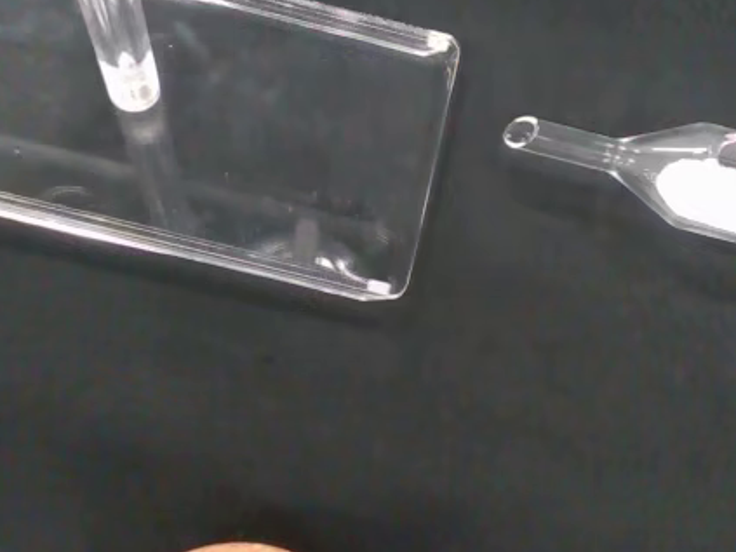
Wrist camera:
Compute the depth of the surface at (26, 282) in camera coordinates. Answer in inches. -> 12.7
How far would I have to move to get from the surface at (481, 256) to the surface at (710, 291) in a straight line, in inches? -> 3.0
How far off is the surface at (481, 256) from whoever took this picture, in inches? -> 13.3
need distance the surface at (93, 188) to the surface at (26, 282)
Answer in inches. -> 1.4
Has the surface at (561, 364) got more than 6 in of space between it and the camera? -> Yes.
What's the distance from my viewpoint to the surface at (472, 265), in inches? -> 13.2
